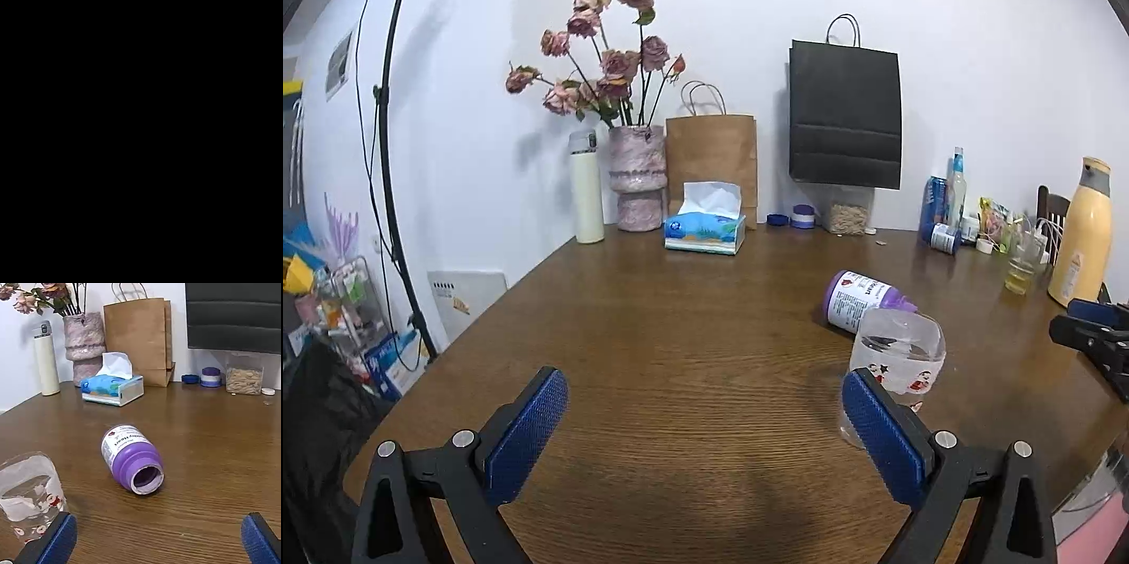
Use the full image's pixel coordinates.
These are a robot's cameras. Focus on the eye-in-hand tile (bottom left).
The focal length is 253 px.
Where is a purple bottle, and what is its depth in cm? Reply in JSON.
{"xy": [133, 459], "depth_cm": 28.3}
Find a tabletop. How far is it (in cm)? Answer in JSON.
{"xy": [204, 455], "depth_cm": 38.8}
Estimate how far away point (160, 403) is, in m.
0.60
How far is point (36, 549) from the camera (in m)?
0.08
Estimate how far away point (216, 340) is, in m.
0.57
